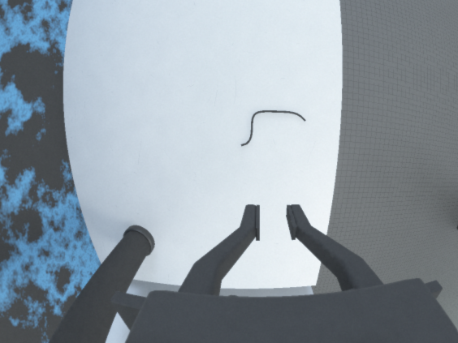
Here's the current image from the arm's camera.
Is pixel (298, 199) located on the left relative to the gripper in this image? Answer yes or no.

no

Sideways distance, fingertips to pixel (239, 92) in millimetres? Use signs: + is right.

-46

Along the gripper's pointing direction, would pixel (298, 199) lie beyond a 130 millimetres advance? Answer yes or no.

yes

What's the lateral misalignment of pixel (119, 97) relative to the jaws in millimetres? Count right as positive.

-315

